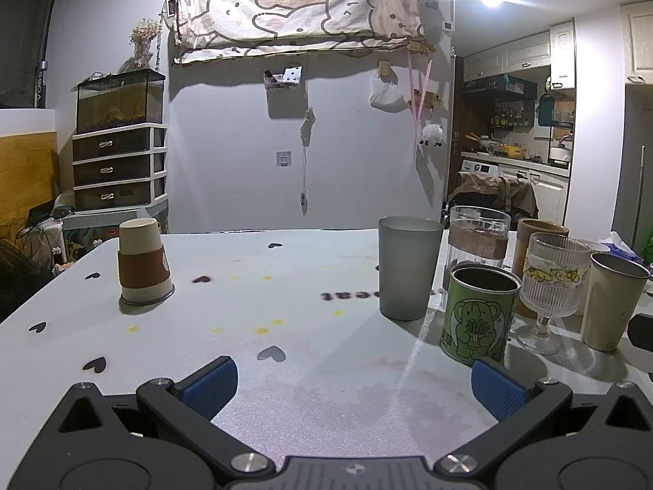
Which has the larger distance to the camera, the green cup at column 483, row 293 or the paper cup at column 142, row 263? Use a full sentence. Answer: Ranking the green cup at column 483, row 293 and the paper cup at column 142, row 263 by depth, the farther comes out as the paper cup.
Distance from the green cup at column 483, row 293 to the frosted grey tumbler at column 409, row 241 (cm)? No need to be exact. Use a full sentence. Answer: Going straight from the frosted grey tumbler at column 409, row 241 to the green cup at column 483, row 293 covers 10 cm.
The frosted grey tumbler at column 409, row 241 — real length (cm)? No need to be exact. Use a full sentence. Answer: At its longest, the frosted grey tumbler at column 409, row 241 measures roughly 12 cm.
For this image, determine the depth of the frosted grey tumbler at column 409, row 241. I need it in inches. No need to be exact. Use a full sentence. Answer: The camera is separated from the frosted grey tumbler at column 409, row 241 by 15 in.
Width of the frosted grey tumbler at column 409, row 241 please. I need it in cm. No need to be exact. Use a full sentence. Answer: The true width of the frosted grey tumbler at column 409, row 241 is 6 cm.
